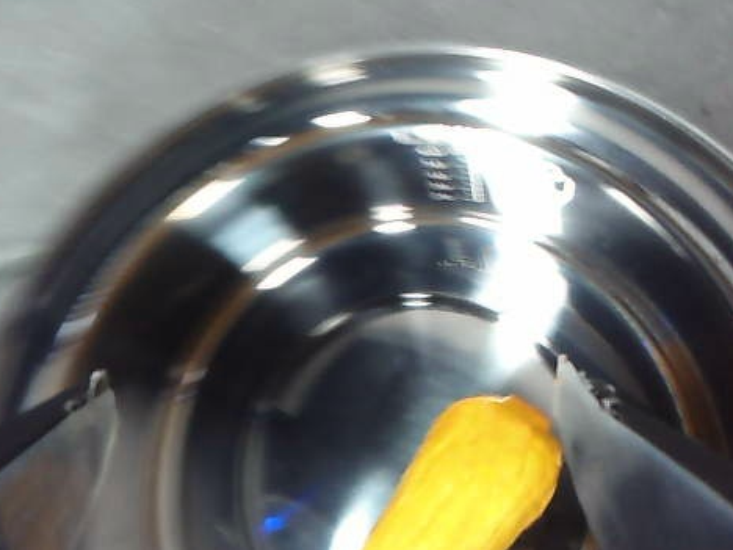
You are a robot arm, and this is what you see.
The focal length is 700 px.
Who is nearer to the camera, the spot at [66, 187] or the spot at [420, 511]?
The spot at [420, 511]

Compare the spot at [354, 403] with the spot at [675, 461]: which one is closer to the camera?
The spot at [675, 461]

How far into the scene is the spot at [545, 85], counting from the camera, in cm?
19.4 centimetres

Determine the distance from the spot at [420, 511] to the spot at [66, 187]. I need it in cm.
28.4 centimetres

Less than 60 centimetres from the camera: is that where the spot at [137, 544] is?
Yes

